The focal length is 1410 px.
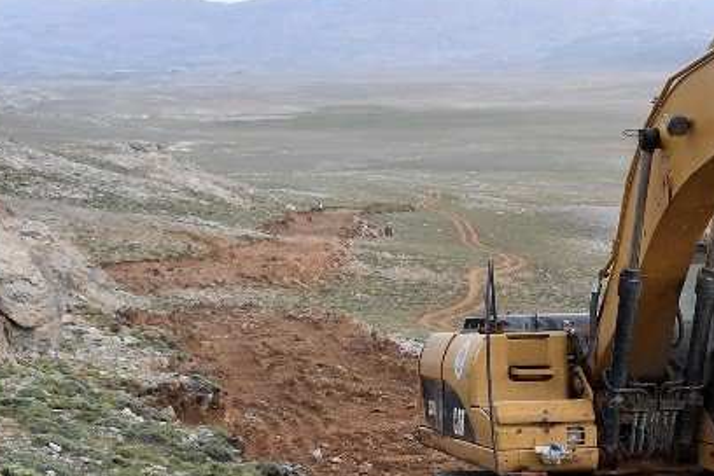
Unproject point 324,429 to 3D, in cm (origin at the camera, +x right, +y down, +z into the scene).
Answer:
(-41, 240, 1770)

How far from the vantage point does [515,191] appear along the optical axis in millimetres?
60732

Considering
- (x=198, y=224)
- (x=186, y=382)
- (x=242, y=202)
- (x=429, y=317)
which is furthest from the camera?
(x=242, y=202)

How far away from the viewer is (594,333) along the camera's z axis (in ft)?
35.5

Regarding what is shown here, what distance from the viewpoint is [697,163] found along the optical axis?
880 centimetres

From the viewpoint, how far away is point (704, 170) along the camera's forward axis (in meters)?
8.78

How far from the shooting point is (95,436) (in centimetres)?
1293

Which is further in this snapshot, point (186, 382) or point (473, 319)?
point (186, 382)

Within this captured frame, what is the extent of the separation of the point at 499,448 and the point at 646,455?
118 centimetres

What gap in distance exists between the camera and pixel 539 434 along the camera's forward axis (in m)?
10.3

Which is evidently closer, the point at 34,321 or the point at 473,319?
the point at 473,319

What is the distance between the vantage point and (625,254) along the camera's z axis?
390 inches

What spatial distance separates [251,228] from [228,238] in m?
3.94

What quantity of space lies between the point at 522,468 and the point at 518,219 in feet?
128

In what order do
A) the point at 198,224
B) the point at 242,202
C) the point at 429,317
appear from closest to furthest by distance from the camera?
the point at 429,317
the point at 198,224
the point at 242,202

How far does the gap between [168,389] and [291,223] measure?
2705cm

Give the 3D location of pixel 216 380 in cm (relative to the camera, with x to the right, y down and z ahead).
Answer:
(-184, 189, 1887)

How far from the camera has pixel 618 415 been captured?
10388 mm

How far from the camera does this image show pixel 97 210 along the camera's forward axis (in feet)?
122

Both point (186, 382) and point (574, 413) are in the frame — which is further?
point (186, 382)

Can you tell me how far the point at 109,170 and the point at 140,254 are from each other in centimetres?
1597

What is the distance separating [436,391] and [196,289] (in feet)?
50.7

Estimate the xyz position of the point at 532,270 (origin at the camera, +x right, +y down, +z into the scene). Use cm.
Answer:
(463, 84, 3709)
